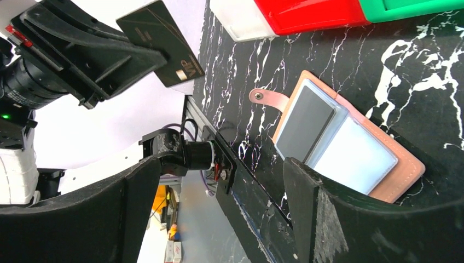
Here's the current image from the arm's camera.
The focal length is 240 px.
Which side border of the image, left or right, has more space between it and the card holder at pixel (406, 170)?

left

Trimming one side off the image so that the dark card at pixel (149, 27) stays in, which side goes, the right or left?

right

